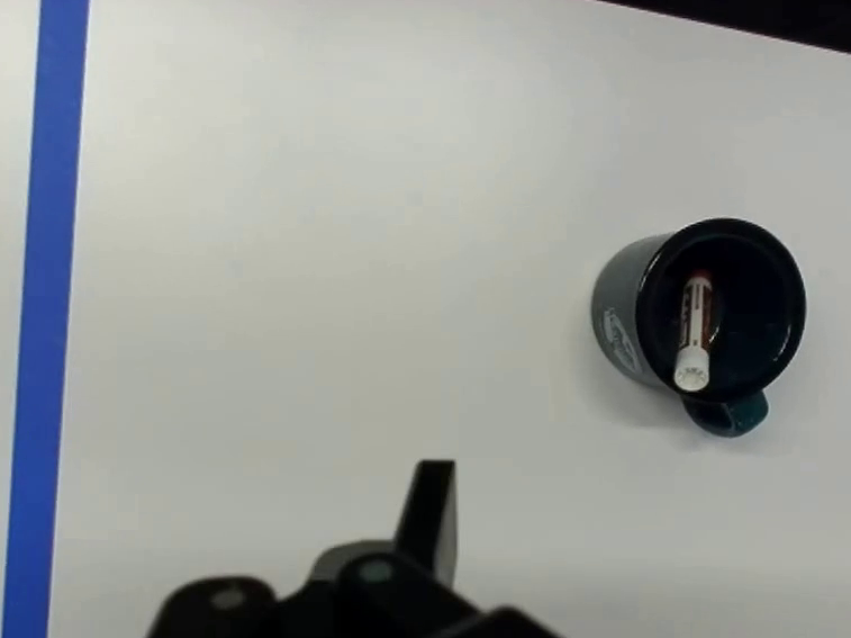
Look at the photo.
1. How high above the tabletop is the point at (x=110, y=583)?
Its height is 0 mm.
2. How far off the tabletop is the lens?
The camera is at 514 mm.
